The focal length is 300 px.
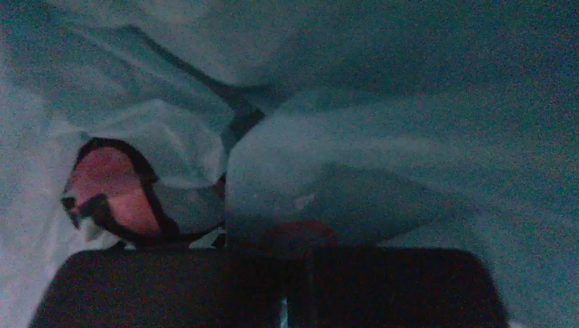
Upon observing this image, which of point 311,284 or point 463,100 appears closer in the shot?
point 311,284

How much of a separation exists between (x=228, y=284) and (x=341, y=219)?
0.068m

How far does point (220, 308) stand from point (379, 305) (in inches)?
0.66

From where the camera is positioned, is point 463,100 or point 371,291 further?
point 463,100

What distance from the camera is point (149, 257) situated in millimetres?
34

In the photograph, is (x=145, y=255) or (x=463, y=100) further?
(x=463, y=100)

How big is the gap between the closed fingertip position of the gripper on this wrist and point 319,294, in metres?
0.118

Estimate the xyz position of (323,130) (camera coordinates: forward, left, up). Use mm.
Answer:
(88, -10, 10)

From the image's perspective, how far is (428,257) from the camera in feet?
0.111

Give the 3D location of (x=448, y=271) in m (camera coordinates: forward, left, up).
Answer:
(0.032, -0.018, -0.012)

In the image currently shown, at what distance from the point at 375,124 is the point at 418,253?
0.060 metres

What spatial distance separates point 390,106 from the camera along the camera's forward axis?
9.0 cm

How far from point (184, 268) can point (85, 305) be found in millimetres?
10

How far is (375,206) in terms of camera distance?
0.097 m

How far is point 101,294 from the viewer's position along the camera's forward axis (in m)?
0.031

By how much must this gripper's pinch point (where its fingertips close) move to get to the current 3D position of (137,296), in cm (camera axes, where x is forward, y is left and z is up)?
(-11.9, 1.3, 0.4)

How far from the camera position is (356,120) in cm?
8.9

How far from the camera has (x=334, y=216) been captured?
9.8cm

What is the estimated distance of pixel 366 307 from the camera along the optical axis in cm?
3.0

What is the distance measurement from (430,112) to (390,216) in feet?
0.118

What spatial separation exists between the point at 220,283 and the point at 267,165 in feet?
0.199

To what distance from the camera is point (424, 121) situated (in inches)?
3.51

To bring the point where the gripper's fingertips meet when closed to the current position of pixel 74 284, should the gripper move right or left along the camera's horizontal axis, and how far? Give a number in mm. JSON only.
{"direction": "left", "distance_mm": 20}

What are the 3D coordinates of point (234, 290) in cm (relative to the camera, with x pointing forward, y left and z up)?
(3.7, 0.7, -1.6)
